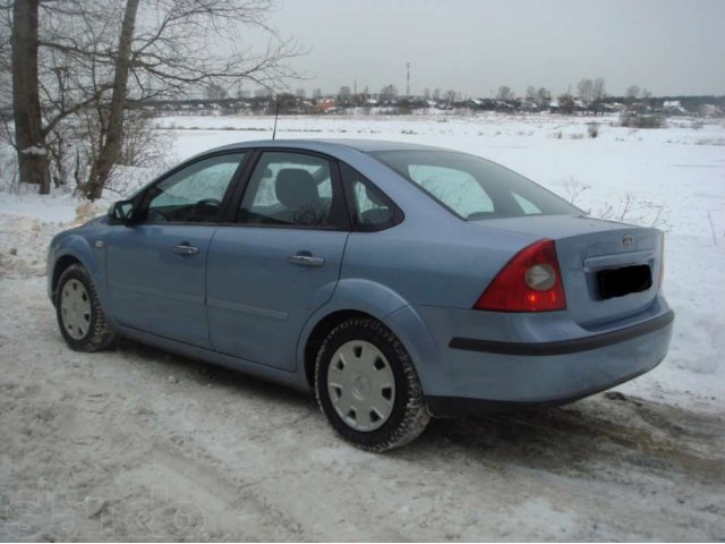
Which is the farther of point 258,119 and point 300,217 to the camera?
point 258,119

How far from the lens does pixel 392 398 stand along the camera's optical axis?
3.43 metres

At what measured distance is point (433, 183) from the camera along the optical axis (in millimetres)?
3775

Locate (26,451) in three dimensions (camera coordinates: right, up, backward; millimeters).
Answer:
(-1627, -870, -3518)

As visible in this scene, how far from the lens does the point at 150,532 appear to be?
2814mm

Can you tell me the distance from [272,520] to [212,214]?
2090 mm

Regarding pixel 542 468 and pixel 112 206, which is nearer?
pixel 542 468

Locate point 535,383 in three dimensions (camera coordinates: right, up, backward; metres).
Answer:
(0.73, -0.47, -3.08)

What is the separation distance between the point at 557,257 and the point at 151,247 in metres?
2.69

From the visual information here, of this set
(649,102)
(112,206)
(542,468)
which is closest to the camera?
(542,468)

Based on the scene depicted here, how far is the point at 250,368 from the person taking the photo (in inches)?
163

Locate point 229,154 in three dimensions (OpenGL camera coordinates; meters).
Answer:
(-0.83, 0.73, -4.52)

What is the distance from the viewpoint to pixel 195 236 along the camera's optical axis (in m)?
4.41

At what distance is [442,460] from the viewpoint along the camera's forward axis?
11.5ft

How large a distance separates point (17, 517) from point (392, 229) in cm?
203

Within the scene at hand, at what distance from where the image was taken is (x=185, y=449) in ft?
11.8

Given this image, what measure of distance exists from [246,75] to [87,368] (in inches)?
435

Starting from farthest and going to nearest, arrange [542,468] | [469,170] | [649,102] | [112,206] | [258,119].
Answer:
[258,119] → [649,102] → [112,206] → [469,170] → [542,468]

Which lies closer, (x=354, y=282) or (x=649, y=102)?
(x=354, y=282)

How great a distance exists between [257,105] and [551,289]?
9805 millimetres

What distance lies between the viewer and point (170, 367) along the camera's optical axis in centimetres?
496

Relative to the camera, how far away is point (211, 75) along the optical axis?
14766mm

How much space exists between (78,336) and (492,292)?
342cm
